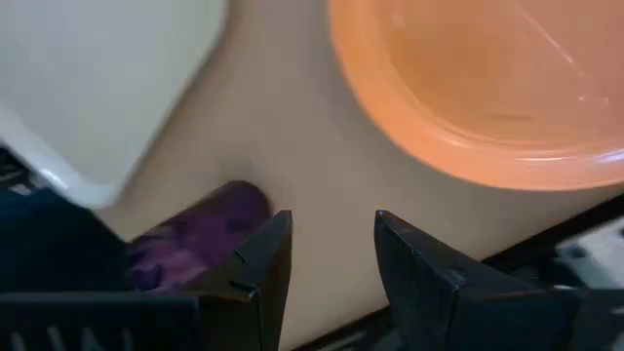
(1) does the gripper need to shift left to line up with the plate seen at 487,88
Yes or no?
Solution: No.
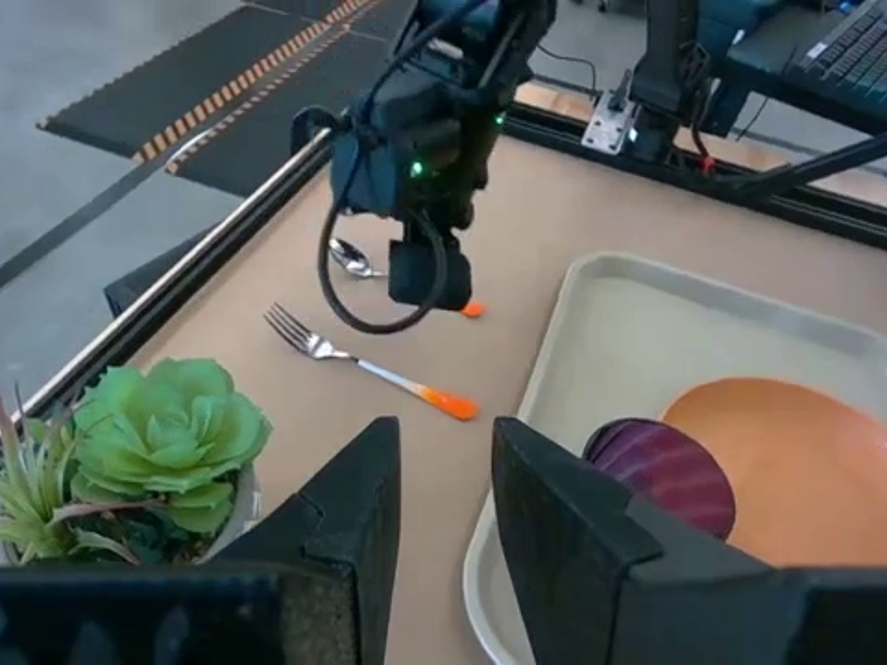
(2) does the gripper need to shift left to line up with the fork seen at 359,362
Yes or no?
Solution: Yes.
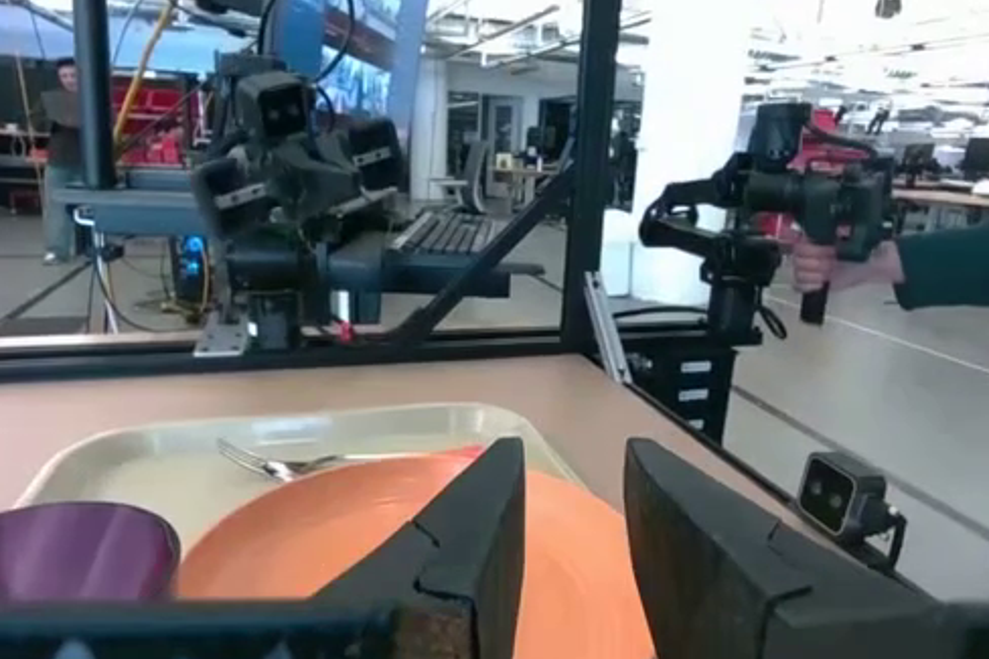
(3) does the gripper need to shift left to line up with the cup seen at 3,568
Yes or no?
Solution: Yes.
